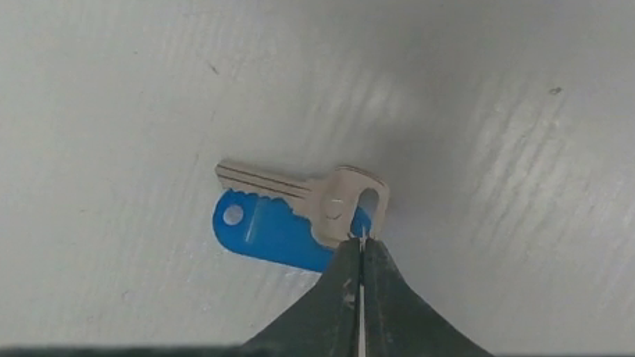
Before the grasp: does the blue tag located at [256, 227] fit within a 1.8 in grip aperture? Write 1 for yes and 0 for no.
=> 1
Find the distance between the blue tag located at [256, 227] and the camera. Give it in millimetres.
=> 162 mm.
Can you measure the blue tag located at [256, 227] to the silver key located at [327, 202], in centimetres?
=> Just about 2.3 cm.
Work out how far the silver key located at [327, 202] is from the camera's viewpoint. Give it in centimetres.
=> Roughly 15.9 cm from the viewpoint.
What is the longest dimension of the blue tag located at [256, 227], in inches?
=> 1.3 in.
